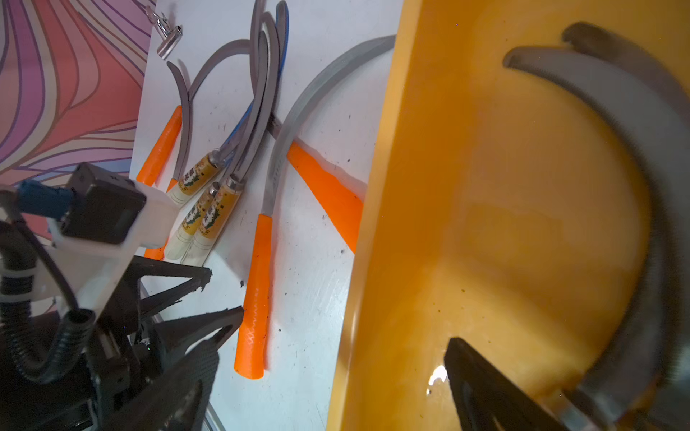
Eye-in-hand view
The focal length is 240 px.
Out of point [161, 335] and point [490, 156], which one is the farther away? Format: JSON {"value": "point [161, 335]"}
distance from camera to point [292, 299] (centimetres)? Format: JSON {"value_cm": 21.8}
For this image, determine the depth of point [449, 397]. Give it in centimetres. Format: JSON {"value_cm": 13.8}
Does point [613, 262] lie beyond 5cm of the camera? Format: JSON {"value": true}
